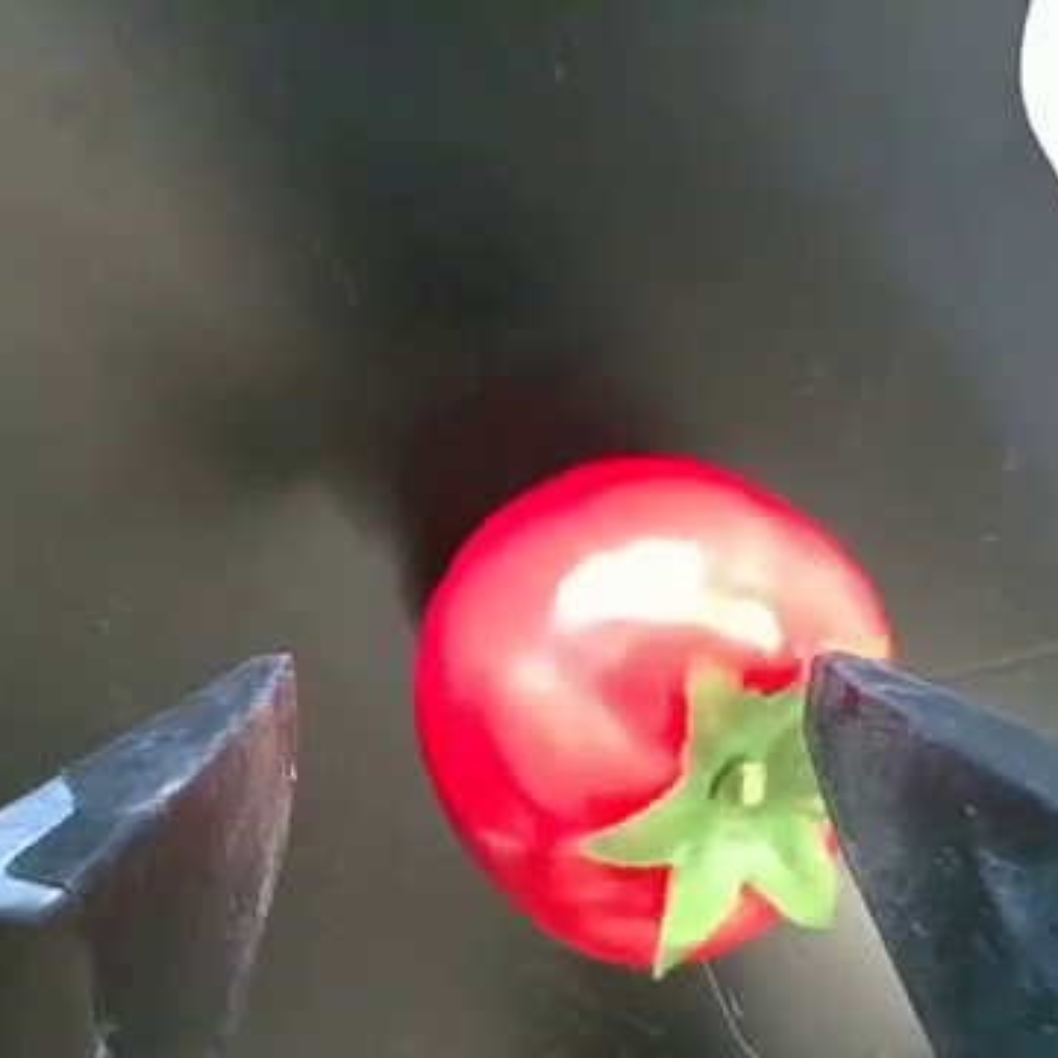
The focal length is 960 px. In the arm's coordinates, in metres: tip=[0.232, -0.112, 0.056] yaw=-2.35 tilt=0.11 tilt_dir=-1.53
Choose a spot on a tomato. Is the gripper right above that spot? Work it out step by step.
Tomato: at (650, 706)
Spot straight below the gripper: (555, 653)
Gap right in the picture ≈ 0.011 m
Gap up in the picture ≈ -0.006 m
Picture right, in the arm's axes = (cos(yaw), sin(yaw)) = (cos(-2.35), sin(-2.35)) = (-0.703, -0.711)
Picture up, in the arm's axes = (-sin(yaw), cos(yaw)) = (0.711, -0.703)
Move = gap right × picture right + gap up × picture up = 0.011 × (-0.703, -0.711) + (-0.006) × (0.711, -0.703) = (-0.012, -0.004) m
New position = tip + move = (0.232, -0.112) + (-0.012, -0.004) = (0.220, -0.116) m
Length of the move = √((-0.012)² + (-0.004)²) = 0.013 m
Lined up (within 0.02 m)? 0.013 < 0.02, so yes
